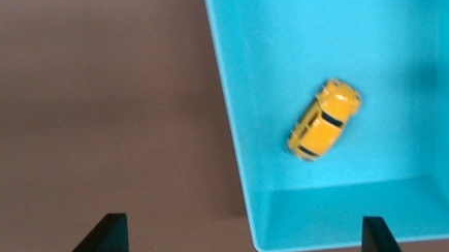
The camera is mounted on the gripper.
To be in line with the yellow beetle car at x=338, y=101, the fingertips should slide 9 cm to the right.
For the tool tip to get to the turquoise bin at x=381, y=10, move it 13 cm to the right, 10 cm up and 30 cm forward.
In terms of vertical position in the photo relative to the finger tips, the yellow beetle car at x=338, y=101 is further up.
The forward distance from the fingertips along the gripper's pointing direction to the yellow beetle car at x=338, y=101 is 30 cm.
